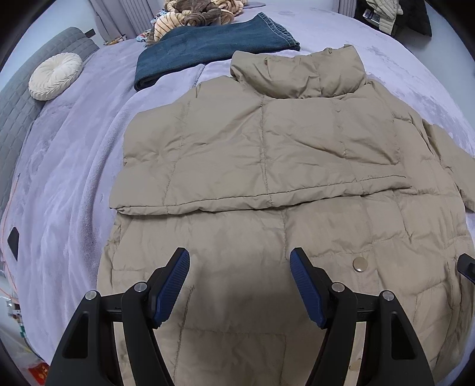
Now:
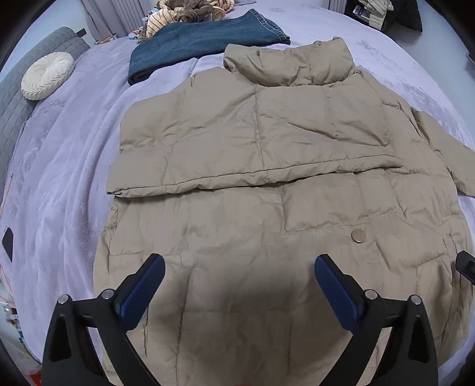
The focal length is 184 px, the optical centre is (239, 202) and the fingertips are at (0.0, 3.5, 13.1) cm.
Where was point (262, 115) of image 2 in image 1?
[268, 132]
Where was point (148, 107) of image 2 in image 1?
[152, 118]
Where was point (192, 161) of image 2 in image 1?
[194, 181]
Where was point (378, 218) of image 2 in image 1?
[382, 244]
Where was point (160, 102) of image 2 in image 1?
[164, 113]
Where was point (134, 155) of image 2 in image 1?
[137, 170]
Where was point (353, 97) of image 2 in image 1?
[363, 111]
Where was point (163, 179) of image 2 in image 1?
[164, 199]
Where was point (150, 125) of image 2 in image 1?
[153, 139]
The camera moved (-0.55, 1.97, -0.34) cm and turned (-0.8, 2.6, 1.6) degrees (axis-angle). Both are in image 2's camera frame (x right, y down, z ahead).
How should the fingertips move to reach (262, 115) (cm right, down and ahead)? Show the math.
Match in image 1: (268, 132)
Lens distortion: too large to triangulate
Depth ~ 19.8 cm
Right of the camera ~ 2.8 cm
Down from the camera ~ -10.2 cm
From the fingertips = (right, down, depth) - fingertips = (2.8, -10.2, 19.8) - (0.0, 3.5, 13.1) = (2.8, -13.7, 6.7) cm
If I closed now, would that point be between the fingertips? no
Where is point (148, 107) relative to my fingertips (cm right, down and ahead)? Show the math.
Match in image 1: (152, 118)
Lens distortion: too large to triangulate
Depth ~ 21.4 cm
Right of the camera ~ -12.9 cm
Down from the camera ~ -13.7 cm
From the fingertips = (right, down, depth) - fingertips = (-12.9, -13.7, 21.4) - (0.0, 3.5, 13.1) = (-12.9, -17.2, 8.3) cm
If I closed now, would that point be between the fingertips? no
